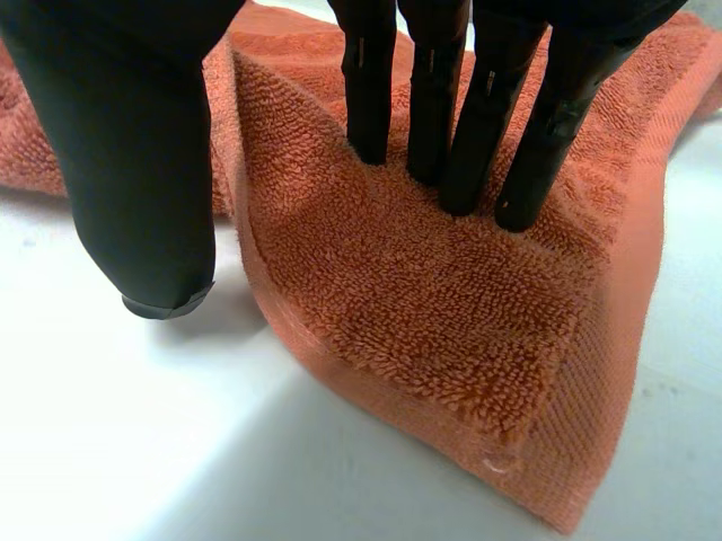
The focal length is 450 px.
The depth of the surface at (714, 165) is 9 in.
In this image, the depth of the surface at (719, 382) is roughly 5 in.
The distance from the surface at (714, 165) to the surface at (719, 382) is 6 in.
